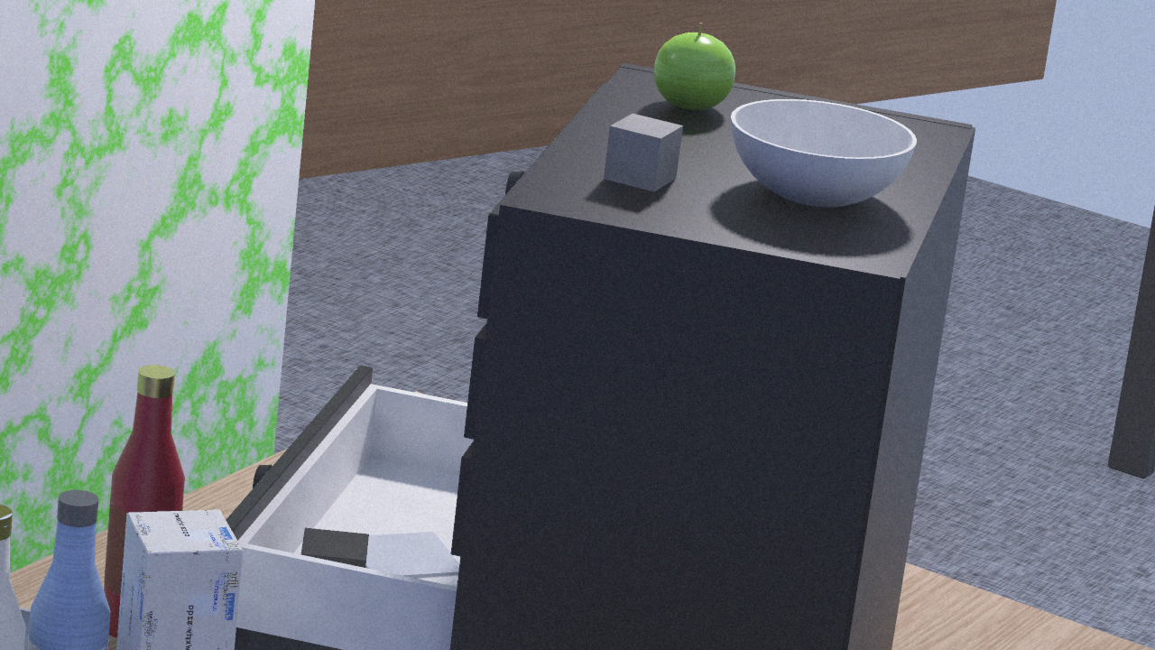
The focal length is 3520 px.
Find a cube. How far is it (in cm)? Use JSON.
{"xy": [642, 152], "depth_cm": 261.9}
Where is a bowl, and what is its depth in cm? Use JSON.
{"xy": [820, 150], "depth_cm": 270.6}
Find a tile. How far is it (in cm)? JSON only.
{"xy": [411, 555], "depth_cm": 288.4}
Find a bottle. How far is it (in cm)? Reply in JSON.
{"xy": [71, 583], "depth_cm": 263.4}
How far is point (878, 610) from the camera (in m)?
2.82
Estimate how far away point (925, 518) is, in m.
5.67
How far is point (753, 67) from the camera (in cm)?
758.6
